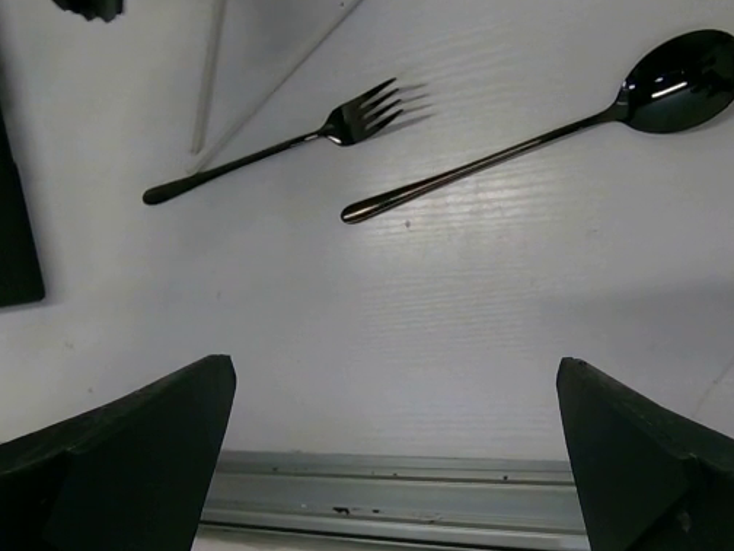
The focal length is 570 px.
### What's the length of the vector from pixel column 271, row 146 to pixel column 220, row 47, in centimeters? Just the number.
7.1

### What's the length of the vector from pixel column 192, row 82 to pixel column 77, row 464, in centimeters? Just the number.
33.6

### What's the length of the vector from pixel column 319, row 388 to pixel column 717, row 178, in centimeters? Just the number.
24.7

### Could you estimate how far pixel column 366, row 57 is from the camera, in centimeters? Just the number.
31.9

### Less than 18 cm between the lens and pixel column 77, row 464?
yes

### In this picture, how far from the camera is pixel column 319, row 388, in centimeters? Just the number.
36.0

